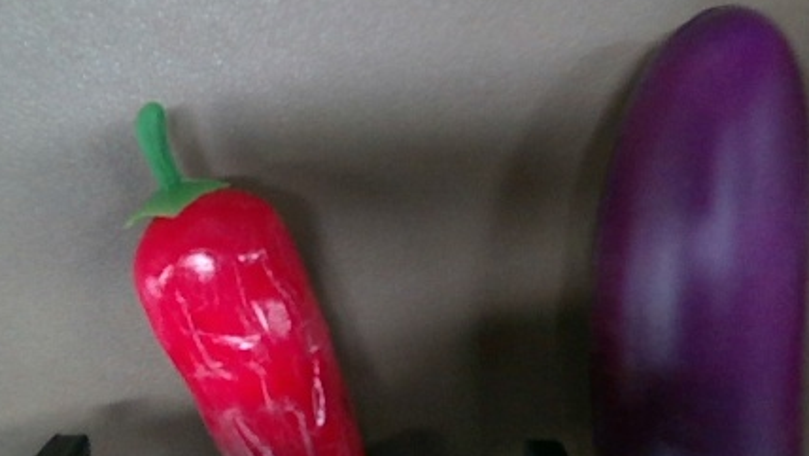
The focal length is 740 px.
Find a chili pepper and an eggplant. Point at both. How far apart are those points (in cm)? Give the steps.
Chili pepper: pixel (259, 398), depth ≈ 14.1 cm
Eggplant: pixel (700, 284), depth ≈ 13.2 cm
Difference in the image plane ≈ 8.4 cm
Depth difference = 14.1 - 13.2 = 0.9 cm
Straight-line distance = √(difference in the image plane² + depth difference²) = √(8.4² + 0.9²) = 8.4 cm
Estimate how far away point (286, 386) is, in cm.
14.2
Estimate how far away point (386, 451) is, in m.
0.168
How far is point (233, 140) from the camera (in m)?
0.155
